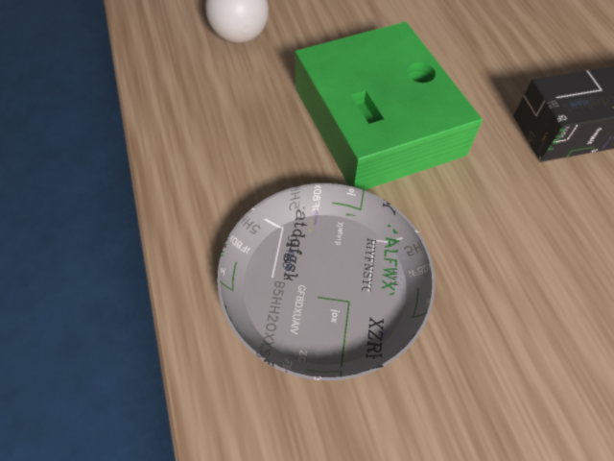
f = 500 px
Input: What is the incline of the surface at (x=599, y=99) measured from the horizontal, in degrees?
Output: 0°
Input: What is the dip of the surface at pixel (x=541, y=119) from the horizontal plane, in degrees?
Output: 90°
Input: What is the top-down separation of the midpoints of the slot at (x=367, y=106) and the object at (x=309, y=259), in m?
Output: 0.101 m
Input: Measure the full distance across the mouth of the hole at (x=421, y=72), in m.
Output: 0.017 m
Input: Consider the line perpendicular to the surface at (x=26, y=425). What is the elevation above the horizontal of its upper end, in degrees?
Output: 90°
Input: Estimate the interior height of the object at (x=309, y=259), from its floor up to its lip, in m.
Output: 0.015 m
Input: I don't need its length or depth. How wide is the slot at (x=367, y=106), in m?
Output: 0.010 m
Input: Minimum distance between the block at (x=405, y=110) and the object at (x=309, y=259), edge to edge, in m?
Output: 0.008 m
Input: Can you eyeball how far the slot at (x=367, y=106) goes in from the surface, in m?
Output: 0.010 m
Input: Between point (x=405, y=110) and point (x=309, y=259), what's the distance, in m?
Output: 0.102 m
